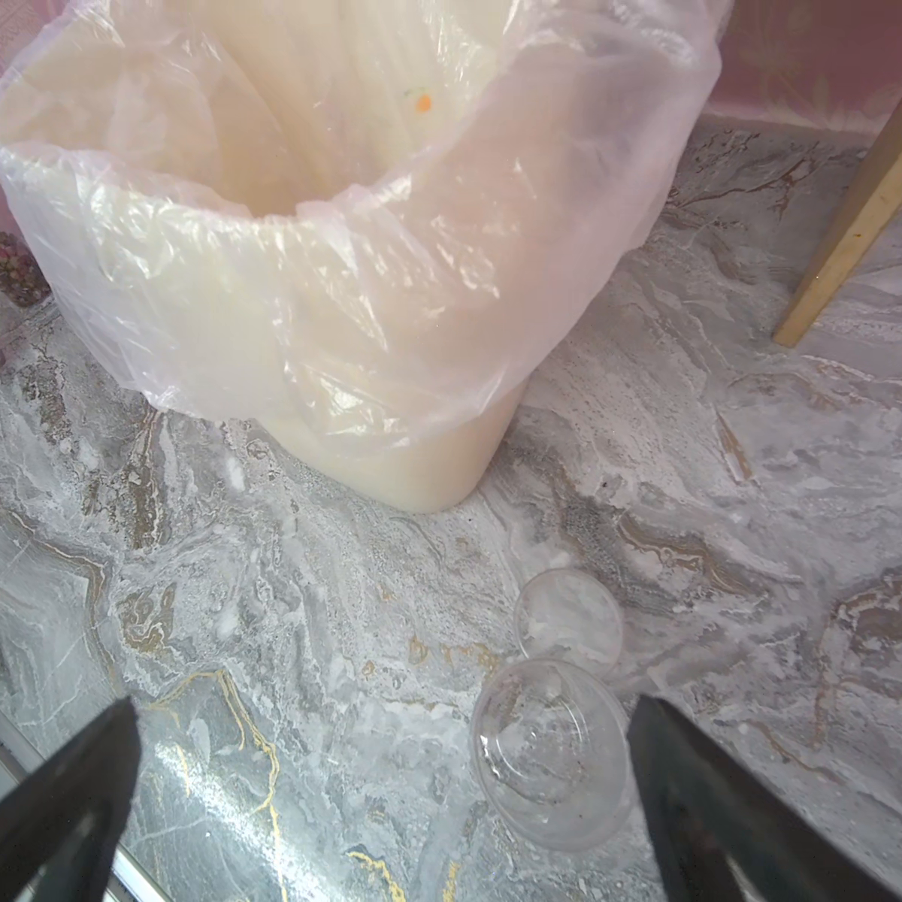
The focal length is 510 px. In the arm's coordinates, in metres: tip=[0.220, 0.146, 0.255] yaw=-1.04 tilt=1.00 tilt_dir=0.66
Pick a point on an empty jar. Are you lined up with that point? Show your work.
Empty jar: at (557, 767)
Spot straight below the gripper: (463, 748)
Offset right in the picture: about 0.053 m
Offset up in the picture: about -0.009 m
Picture right, in the arm's axes = (cos(yaw), sin(yaw)) = (cos(-1.04), sin(-1.04)) = (0.506, -0.862)
Picture up, in the arm's axes = (-sin(yaw), cos(yaw)) = (0.862, 0.506)
Move = offset right * picture right + offset up * picture up = 0.053 * (0.506, -0.862) + (-0.009) * (0.862, 0.506) = (0.019, -0.050) m
New position = tip + move = (0.220, 0.146) + (0.019, -0.050) = (0.239, 0.096) m
Length of the move = sqrt(0.019^2 + (-0.050)^2) = 0.053 m
Lined up (within 0.02 m)? 0.053 >= 0.02, so no
